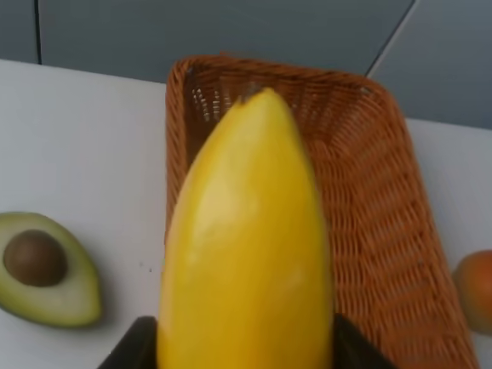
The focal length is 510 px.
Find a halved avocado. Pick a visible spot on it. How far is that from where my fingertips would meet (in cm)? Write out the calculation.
Where the fingertips would meet: pixel (239, 332), depth ≈ 12.4 cm
Halved avocado: pixel (37, 268), depth ≈ 31.7 cm
Ahead = object depth - fingertip depth = 31.7 - 12.4 = 19.3 cm
Right of the fingertips ≈ -11.8 cm
Down from the fingertips ≈ 0.8 cm
Total distance = sqrt(ahead^2 + right^2 + down^2) = sqrt(19.3^2 + (-11.8)^2 + 0.8^2) = 22.6 cm
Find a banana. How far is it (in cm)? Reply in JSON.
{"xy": [245, 256], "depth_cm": 8.0}
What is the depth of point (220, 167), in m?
0.087
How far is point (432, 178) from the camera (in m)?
0.498
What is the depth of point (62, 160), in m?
0.406
